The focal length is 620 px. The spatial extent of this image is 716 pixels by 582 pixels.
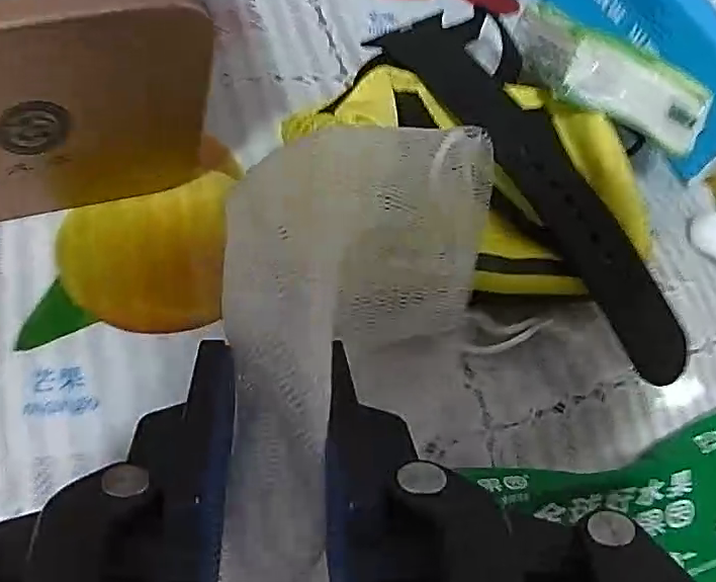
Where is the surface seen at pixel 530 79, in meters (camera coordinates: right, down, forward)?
(0.058, -0.066, 0.189)

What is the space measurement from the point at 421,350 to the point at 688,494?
9.4cm

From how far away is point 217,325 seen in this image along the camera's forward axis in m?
0.143

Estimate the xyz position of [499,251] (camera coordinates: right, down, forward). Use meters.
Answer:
(0.036, -0.009, 0.155)

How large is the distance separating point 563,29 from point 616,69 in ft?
0.068

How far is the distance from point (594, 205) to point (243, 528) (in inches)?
4.63

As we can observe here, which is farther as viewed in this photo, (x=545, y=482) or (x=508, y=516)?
(x=545, y=482)

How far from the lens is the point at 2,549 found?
6.6 cm

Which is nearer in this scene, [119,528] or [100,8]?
[119,528]

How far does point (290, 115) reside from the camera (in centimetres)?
18.1

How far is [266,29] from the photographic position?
19.6 centimetres

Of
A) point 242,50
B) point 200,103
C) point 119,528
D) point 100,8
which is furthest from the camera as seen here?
point 242,50

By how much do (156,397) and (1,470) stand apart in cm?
3.8

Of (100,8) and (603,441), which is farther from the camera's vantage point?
(603,441)

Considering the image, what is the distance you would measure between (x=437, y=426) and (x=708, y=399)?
0.331ft

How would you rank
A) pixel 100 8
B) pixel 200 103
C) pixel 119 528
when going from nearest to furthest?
pixel 119 528 → pixel 100 8 → pixel 200 103

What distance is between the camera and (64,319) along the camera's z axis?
132 mm

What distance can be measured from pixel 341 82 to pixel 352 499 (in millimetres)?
150

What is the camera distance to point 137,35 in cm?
10.8

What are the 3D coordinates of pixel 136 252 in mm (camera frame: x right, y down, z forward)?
(-54, -9, 146)

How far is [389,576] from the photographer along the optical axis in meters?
0.071

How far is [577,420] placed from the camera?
0.530ft

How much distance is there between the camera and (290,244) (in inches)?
3.91
